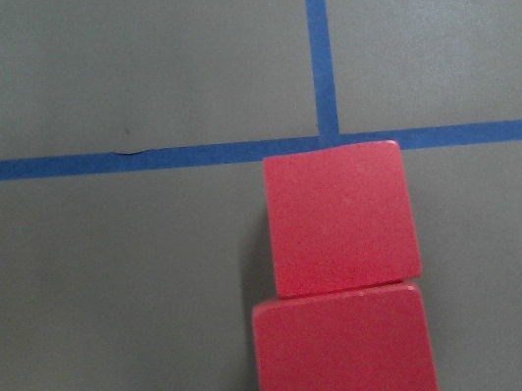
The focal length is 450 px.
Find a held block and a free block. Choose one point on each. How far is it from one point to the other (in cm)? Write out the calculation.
Held block: at (339, 348), depth ≈ 13.7 cm
Free block: at (339, 221), depth ≈ 15.9 cm
Offset in the image plane ≈ 3.6 cm
Depth offset = 15.9 − 13.7 = 2.2 cm
Distance = √(offset in the image plane² + depth offset²) = √(3.6² + 2.2²) = 4.2 cm
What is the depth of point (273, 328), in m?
0.139
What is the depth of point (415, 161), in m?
0.213
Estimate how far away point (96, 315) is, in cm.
20.4
